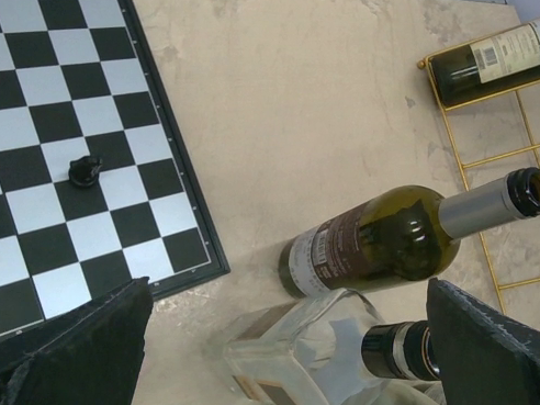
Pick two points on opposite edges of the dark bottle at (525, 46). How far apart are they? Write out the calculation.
True size ≈ 7.2 cm
Endpoints: (519, 26), (536, 79)
Size in the image = sqrt((536 - 519)^2 + (79 - 26)^2) = 56 px
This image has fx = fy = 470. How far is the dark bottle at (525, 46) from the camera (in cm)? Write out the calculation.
Distance = focal length * true size / size in the image = 470 * 7.2 / 56 = 60.4 cm
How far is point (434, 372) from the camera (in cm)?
21.6
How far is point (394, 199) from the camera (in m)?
0.35
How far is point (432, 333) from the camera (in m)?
0.14
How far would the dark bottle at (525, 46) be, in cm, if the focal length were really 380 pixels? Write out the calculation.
Distance = focal length * true size / size in the image = 380 * 7.2 / 56 = 48.9 cm
